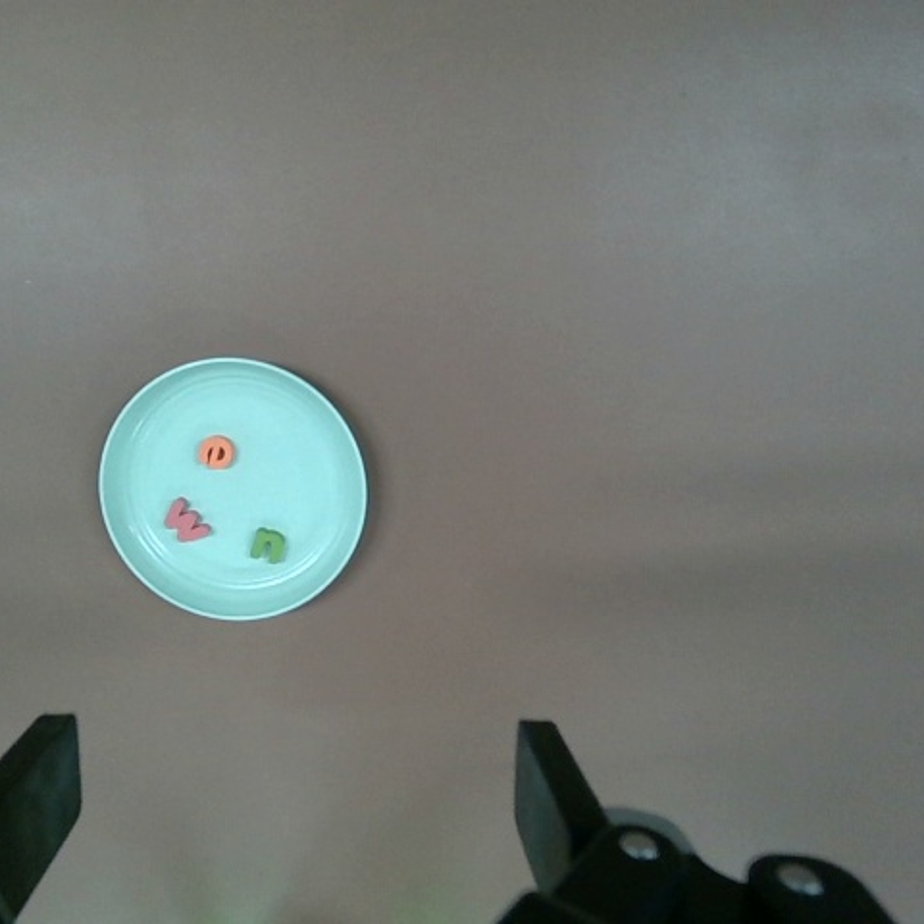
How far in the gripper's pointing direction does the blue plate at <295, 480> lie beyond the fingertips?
Looks like 0.399 m.
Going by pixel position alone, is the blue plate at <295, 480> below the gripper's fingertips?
No.
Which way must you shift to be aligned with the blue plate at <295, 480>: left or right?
left
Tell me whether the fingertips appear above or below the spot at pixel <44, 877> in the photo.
The fingertips appear above the spot at pixel <44, 877> in the photo.
